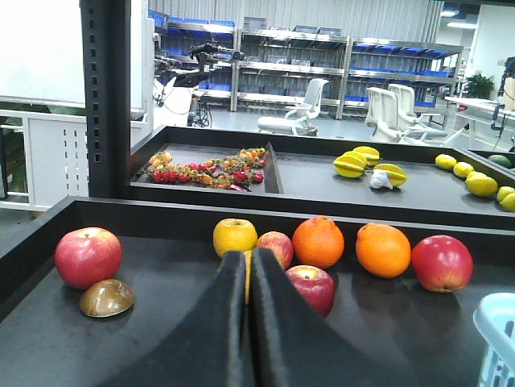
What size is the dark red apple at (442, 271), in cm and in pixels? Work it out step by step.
Actual size ≈ 9.3 cm
Edge pixels: (442, 235), (442, 292)
Size in the image = 292 - 235 = 57 px
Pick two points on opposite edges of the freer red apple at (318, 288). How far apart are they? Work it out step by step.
Actual size ≈ 7.1 cm
Edge pixels: (296, 266), (332, 302)
Size in the image = √((332 - 296)² + (302 - 266)²) = 51 px
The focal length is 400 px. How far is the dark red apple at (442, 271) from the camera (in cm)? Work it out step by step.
Depth = focal length · actual size / size in the image = 400 · 9.3 / 57 = 65.3 cm
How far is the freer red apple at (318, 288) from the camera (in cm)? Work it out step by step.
Depth = focal length · actual size / size in the image = 400 · 7.1 / 51 = 55.7 cm
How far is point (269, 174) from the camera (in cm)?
120.0
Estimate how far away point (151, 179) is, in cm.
110.5
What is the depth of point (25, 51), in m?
1.317
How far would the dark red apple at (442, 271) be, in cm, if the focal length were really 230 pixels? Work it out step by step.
Depth = focal length · actual size / size in the image = 230 · 9.3 / 57 = 37.5 cm
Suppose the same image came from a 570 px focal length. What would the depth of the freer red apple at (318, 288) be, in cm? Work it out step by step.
Depth = focal length · actual size / size in the image = 570 · 7.1 / 51 = 79.4 cm
